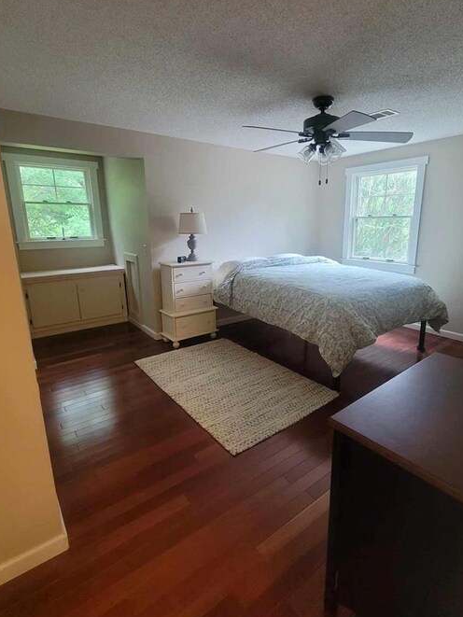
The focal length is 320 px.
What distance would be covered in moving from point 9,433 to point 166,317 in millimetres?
2548

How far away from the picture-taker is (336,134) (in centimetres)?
248

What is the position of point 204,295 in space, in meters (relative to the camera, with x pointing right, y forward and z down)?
(-0.30, 3.91, -0.17)

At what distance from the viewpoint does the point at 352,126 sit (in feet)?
7.32

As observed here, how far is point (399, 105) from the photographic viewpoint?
2538 millimetres

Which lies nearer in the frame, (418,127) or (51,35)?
(51,35)

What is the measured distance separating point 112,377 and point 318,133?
2793 mm

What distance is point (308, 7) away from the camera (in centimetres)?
141

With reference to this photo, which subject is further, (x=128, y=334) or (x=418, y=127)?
(x=128, y=334)

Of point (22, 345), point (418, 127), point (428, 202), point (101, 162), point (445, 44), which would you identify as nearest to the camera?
point (22, 345)

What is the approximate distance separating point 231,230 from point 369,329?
2478 millimetres

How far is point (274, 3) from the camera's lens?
4.55 feet

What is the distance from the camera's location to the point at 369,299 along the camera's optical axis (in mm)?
2745

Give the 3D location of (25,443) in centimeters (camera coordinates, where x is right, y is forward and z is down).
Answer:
(-82, 141, 54)

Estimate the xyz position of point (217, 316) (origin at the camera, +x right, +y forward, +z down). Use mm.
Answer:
(-164, 4454, 104)

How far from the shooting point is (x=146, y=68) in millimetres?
2048

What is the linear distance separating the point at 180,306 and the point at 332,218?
290 centimetres

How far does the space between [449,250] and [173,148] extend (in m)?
3.50

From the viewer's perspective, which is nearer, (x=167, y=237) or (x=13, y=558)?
(x=13, y=558)

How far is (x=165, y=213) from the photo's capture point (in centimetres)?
380

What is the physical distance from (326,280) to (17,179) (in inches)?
150

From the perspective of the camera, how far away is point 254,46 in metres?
1.75

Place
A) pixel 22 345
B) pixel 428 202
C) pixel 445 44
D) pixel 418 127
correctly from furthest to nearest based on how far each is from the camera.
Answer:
1. pixel 428 202
2. pixel 418 127
3. pixel 445 44
4. pixel 22 345
